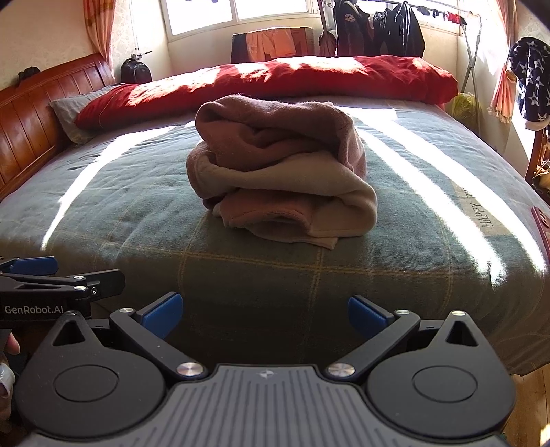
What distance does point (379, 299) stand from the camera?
9.74 inches

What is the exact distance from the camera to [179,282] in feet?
0.980

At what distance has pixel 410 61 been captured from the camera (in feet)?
2.536

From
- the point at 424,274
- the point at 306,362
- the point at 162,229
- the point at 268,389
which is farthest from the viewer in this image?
the point at 162,229

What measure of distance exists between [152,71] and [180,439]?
2821mm

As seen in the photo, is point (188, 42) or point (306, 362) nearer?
point (306, 362)

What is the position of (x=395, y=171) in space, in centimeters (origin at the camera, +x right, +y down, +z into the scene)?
(21.6, -10.8, 37.9)

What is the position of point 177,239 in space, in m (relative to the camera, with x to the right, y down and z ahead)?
(-0.116, 0.005, 0.322)

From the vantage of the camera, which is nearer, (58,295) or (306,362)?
(58,295)

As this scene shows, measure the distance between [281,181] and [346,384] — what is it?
0.765 ft

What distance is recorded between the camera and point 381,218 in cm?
29.9

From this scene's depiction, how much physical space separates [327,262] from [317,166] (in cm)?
10.4

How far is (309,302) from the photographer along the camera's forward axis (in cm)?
26.5

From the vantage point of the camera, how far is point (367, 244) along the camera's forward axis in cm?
27.4

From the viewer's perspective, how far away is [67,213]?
43.7 cm

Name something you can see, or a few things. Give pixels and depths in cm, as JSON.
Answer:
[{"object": "bed cover", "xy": [429, 240], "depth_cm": 26.4}]

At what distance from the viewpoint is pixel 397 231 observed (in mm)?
281

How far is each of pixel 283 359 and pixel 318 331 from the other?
0.210 ft
